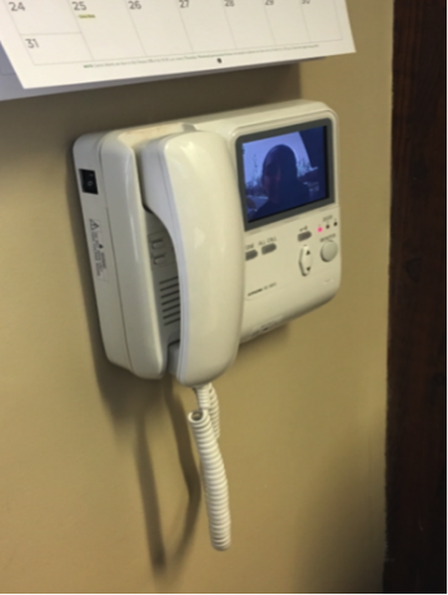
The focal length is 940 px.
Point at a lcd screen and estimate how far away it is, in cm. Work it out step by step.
Location: (283, 172)
Edges: (244, 209), (327, 129)
Size in pixels = sqrt((327 - 244)**2 + (209 - 129)**2) = 115 px
Real size ~ 9.1 cm
Distance = focal length * real size / size in pixels = 940 * 9.1 / 115 = 74.4 cm
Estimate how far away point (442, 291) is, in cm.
95.5
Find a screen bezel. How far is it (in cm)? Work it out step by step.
Location: (278, 133)
Edges: (243, 219), (332, 120)
Size in pixels = sqrt((332 - 243)**2 + (219 - 120)**2) = 133 px
Real size ~ 10.8 cm
Distance = focal length * real size / size in pixels = 940 * 10.8 / 133 = 76.3 cm
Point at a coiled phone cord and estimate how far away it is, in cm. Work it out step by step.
Location: (212, 465)
Edges: (202, 385), (222, 549)
Size in pixels = sqrt((222 - 202)**2 + (549 - 385)**2) = 165 px
Real size ~ 13.2 cm
Distance = focal length * real size / size in pixels = 940 * 13.2 / 165 = 75.2 cm
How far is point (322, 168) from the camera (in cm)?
77.4
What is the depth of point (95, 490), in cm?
74.1
